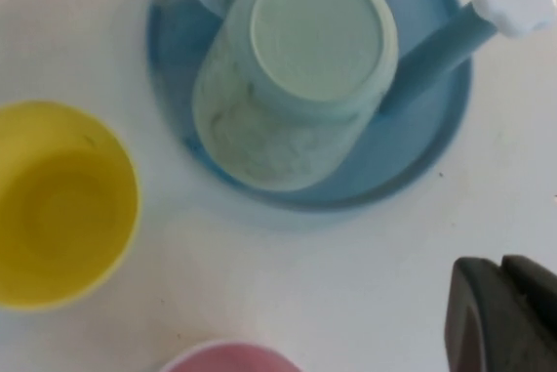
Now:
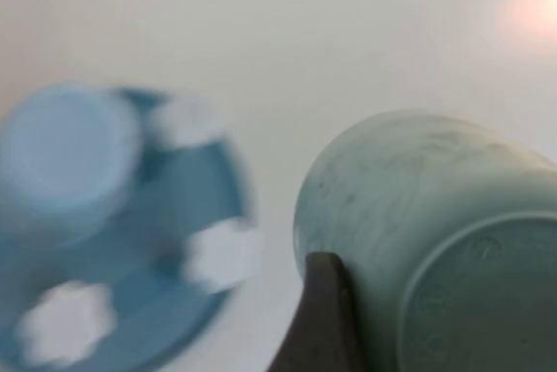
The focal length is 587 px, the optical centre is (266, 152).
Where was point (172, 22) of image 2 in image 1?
out of view
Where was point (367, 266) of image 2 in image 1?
moved
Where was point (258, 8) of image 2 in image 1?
out of view
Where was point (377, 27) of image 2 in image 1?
out of view
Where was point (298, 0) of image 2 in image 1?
out of view
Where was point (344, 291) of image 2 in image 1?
on the gripper
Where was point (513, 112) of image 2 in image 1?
out of view
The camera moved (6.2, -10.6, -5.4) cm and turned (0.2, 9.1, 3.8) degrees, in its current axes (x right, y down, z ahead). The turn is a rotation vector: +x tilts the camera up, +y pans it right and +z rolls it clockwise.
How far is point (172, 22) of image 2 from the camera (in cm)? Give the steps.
In image 1: out of view, so can't triangulate
Depth: about 44.6 cm
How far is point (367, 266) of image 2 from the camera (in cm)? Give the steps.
In image 1: it moved, so can't triangulate
Depth: about 10.3 cm
